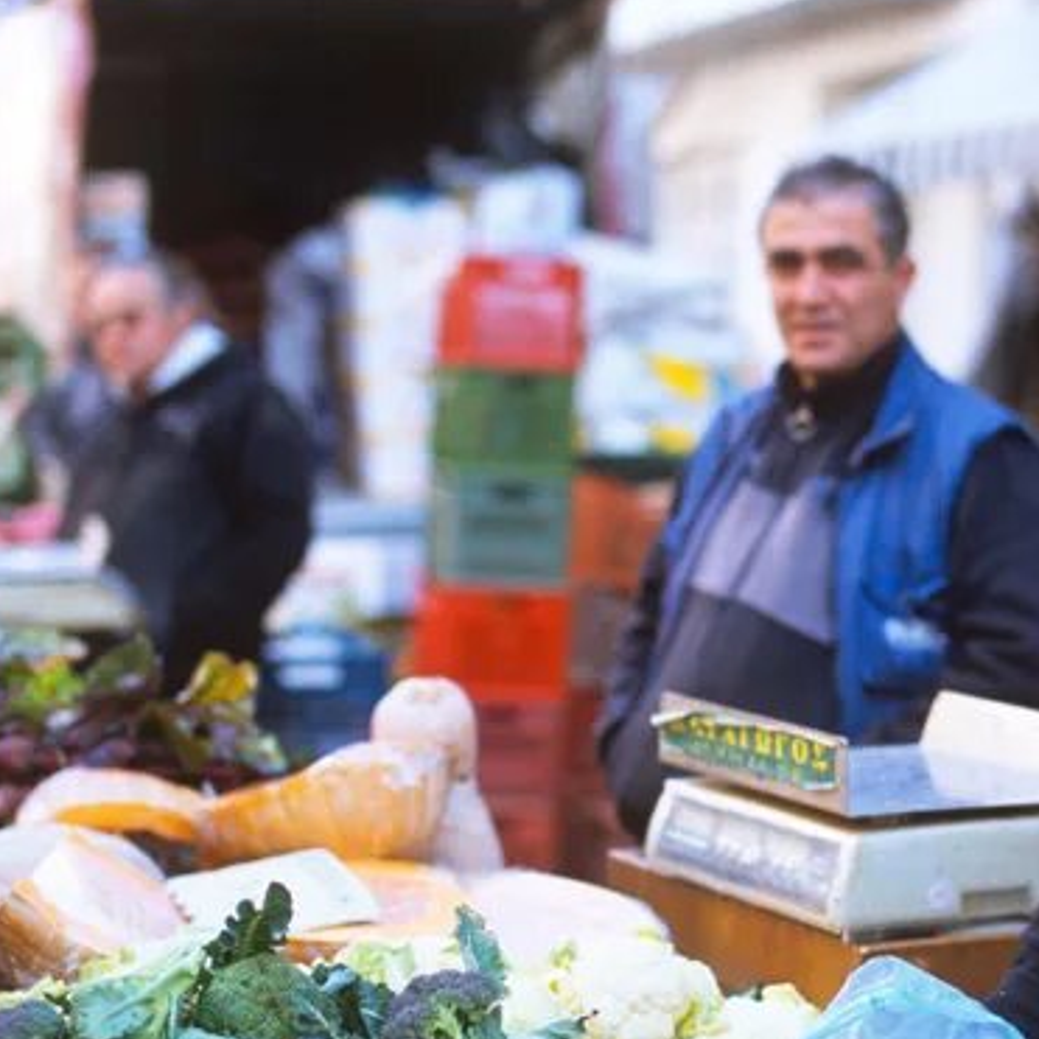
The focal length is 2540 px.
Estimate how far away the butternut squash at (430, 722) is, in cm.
416.8
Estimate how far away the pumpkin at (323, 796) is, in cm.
396.7
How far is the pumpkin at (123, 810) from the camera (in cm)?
405.1
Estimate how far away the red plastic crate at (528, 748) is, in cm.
794.5
